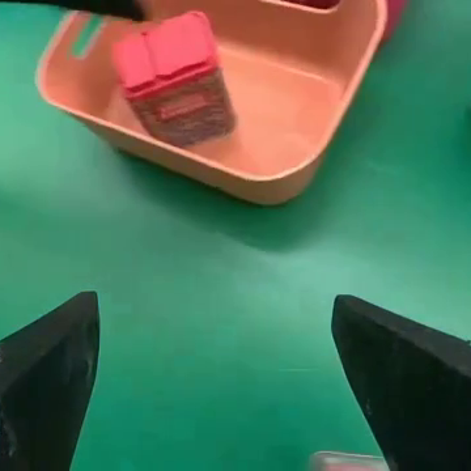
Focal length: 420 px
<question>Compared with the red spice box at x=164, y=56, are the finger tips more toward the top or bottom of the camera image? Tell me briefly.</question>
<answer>The finger tips are nearer the bottom of the camera image than the red spice box at x=164, y=56.</answer>
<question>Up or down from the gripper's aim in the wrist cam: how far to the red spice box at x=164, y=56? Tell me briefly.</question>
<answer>It's 69 mm up.</answer>
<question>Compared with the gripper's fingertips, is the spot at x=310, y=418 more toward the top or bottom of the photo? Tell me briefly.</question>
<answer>The spot at x=310, y=418 is closer to the bottom edge than the gripper's fingertips.</answer>
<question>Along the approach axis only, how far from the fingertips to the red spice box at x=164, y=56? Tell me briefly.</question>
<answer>The red spice box at x=164, y=56: 199 mm.</answer>
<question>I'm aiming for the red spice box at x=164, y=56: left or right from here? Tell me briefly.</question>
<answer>I'd say left.</answer>
